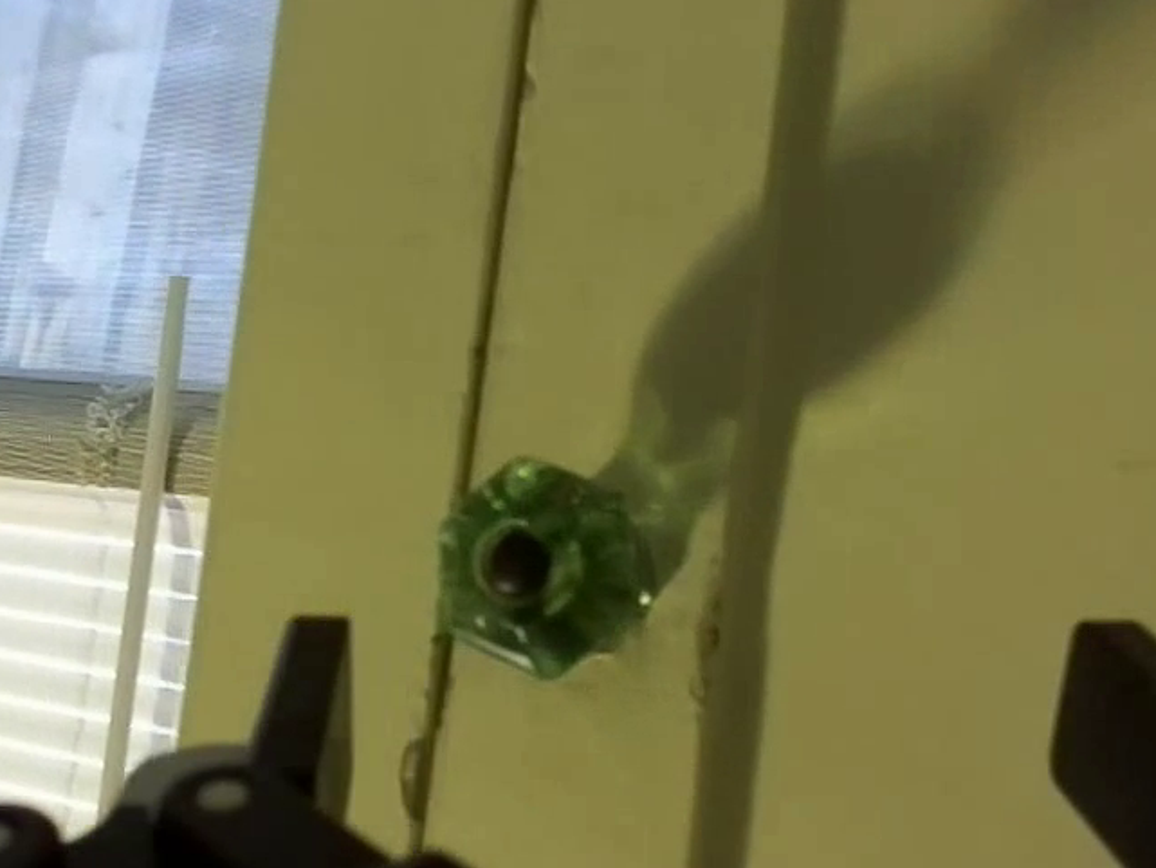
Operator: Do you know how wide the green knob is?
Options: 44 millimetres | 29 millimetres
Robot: 29 millimetres
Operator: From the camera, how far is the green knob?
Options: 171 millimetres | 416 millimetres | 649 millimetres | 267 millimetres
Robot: 171 millimetres
